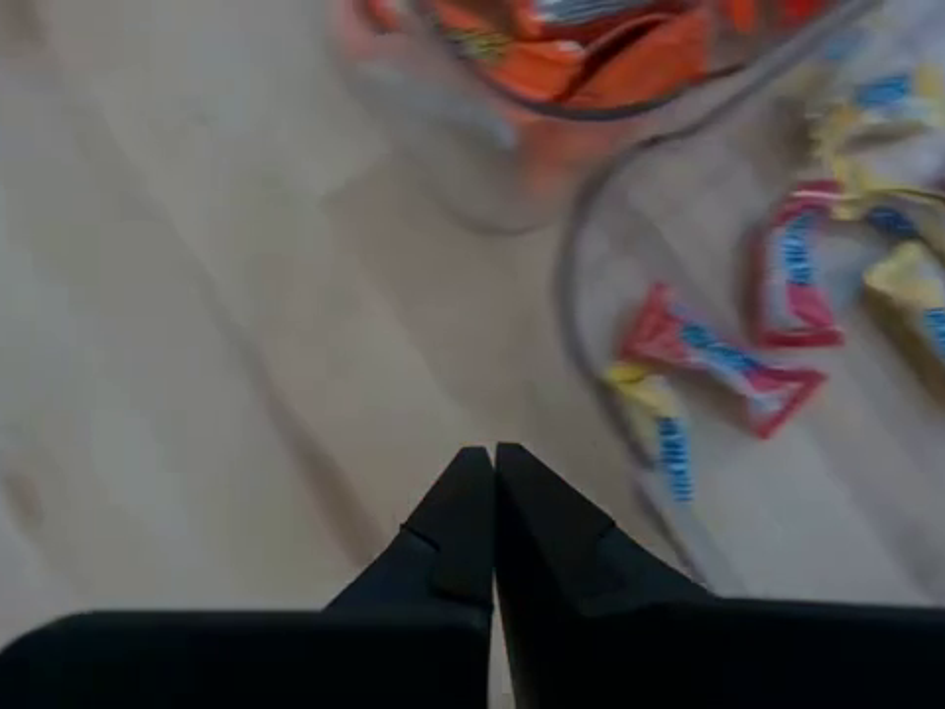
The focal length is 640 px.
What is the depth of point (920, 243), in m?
0.213
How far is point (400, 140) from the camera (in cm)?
22.3
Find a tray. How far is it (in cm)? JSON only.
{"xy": [922, 475], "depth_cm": 21.3}
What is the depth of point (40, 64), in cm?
22.4
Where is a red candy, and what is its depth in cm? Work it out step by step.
Pixel: (794, 322)
Edges: (796, 190), (796, 345)
Apparent size = 345 - 190 = 155 px
Actual size ≈ 5.4 cm
Depth = focal length · actual size / apparent size = 640 · 5.4 / 155 = 22.3 cm
